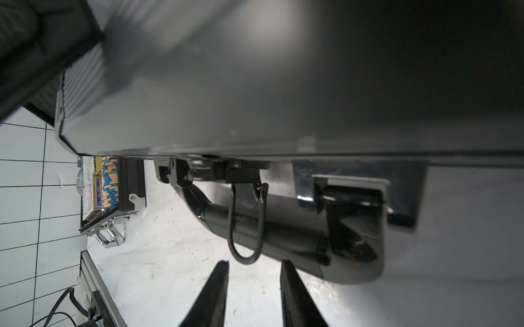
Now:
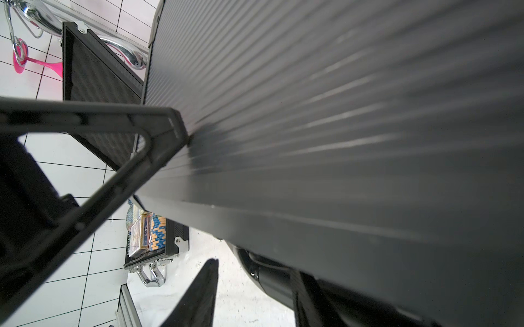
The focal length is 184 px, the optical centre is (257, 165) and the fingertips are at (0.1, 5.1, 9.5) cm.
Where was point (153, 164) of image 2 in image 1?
[48, 54]
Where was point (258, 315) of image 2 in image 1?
[209, 253]
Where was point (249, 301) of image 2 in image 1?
[201, 243]
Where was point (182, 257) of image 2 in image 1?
[140, 214]
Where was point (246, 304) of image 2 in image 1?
[199, 246]
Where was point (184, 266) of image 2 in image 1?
[142, 222]
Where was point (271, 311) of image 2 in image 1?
[220, 248]
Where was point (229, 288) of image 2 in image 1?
[184, 235]
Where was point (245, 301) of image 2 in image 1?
[198, 244]
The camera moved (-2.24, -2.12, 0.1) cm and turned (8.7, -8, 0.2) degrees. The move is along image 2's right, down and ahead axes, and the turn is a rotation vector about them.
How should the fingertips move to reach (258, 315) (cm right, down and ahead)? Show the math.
In image 1: (209, 253)
Lens distortion: small, but non-square pixels can throw off triangulation
Depth ~ 16.6 cm
Right of the camera ~ 0.1 cm
Down from the camera ~ 12.7 cm
Offset = (right, down, depth) - fingertips = (0.1, 12.7, 16.6) - (0.1, 5.1, 9.5) = (0.0, 7.6, 7.1) cm
Is that point where the fingertips would close? no
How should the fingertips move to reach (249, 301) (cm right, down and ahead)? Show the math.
In image 1: (201, 243)
Lens distortion: small, but non-square pixels can throw off triangulation
Depth ~ 17.7 cm
Right of the camera ~ -0.8 cm
Down from the camera ~ 12.3 cm
Offset = (right, down, depth) - fingertips = (-0.8, 12.3, 17.7) - (0.1, 5.1, 9.5) = (-0.9, 7.2, 8.2) cm
Is that point where the fingertips would close? no
